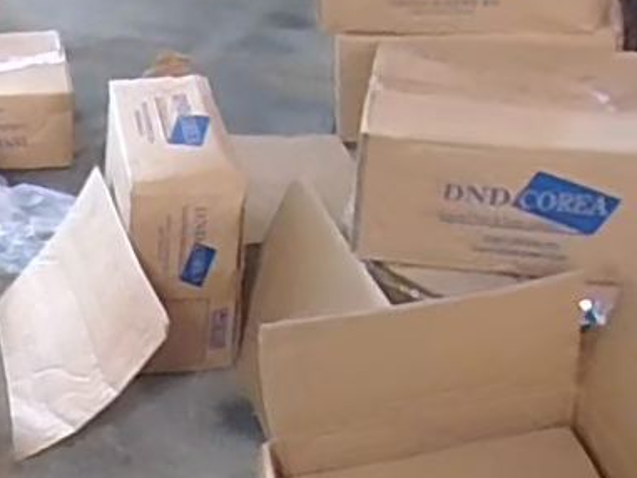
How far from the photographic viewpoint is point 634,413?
3.015ft

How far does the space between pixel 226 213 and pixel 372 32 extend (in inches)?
11.85

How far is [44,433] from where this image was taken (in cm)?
104.5

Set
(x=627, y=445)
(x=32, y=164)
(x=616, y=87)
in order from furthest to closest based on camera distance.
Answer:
(x=32, y=164) > (x=616, y=87) > (x=627, y=445)

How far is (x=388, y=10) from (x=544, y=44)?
18.5 cm

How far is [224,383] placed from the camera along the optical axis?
1242 millimetres

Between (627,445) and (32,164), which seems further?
(32,164)

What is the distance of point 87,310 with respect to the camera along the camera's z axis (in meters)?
1.128

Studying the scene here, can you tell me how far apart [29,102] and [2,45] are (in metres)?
0.260

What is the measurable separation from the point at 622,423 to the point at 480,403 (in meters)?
0.125

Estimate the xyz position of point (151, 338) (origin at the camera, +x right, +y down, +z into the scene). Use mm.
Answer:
(-186, 110, 1019)

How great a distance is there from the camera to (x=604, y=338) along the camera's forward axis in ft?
3.154

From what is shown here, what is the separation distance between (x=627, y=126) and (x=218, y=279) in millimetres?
467

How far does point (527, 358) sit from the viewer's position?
0.949 meters

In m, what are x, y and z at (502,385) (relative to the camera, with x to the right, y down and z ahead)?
(0.170, 0.142, 0.946)

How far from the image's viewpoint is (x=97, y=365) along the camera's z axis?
1.070m

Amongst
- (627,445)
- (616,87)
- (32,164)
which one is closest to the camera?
(627,445)

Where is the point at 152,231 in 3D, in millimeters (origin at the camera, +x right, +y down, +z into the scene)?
(-196, -9, 1092)

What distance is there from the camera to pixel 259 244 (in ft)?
4.133

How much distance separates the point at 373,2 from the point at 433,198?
0.370 m

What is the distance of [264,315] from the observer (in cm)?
123.3

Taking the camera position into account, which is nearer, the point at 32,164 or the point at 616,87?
the point at 616,87
